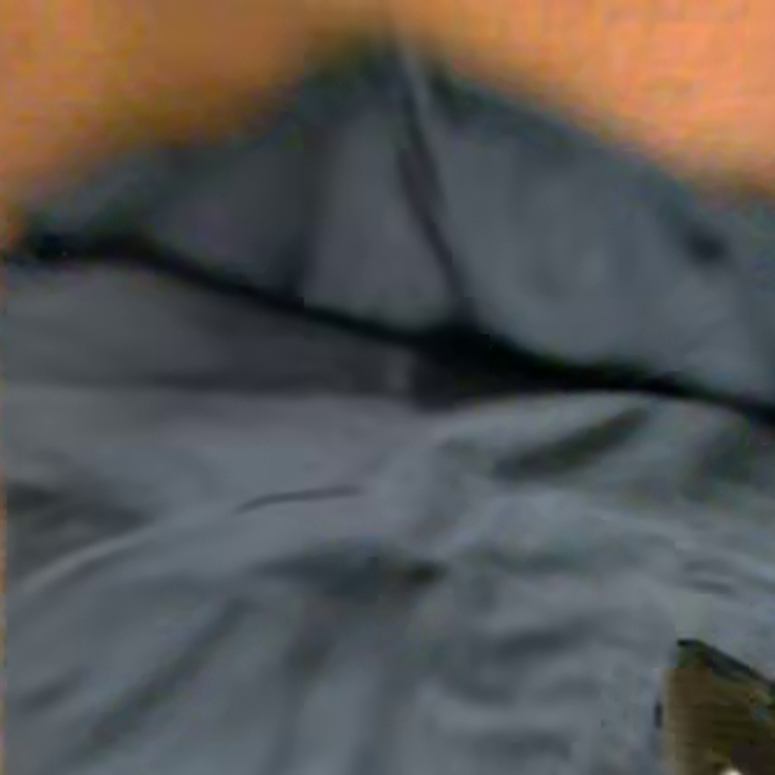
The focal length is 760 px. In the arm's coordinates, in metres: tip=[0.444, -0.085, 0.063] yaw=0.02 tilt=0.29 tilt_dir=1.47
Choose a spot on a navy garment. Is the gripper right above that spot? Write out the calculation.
Navy garment: pixel (476, 416)
Spot straight below the gripper: (290, 508)
Offset right in the image ≈ 0.042 m
Offset up in the image ≈ 0.022 m
Image right, in the arm's axes = (cos(yaw), sin(yaw)) = (cos(0.02), sin(0.02)) = (1.000, 0.020)
Image up, in the arm's axes = (-sin(yaw), cos(yaw)) = (-0.020, 1.000)
Move = offset right × image right + offset up × image up = 0.042 × (1.000, 0.020) + 0.022 × (-0.020, 1.000) = (0.042, 0.023) m
Target = tip + move = (0.444, -0.085) + (0.042, 0.023) = (0.486, -0.062) m
Distance to move = √(0.042² + 0.023²) = 0.048 m
Lined up (within 0.02 m)? 0.048 ≥ 0.02, so no
